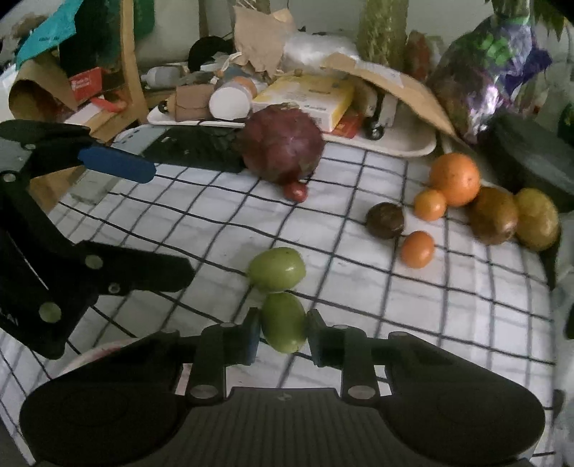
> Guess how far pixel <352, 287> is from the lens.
186 millimetres
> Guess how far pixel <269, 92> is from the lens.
313 millimetres
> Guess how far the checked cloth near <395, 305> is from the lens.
174 millimetres
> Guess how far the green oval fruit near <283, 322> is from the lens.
138 millimetres
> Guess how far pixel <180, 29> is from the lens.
614 millimetres
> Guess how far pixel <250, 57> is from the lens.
284 millimetres
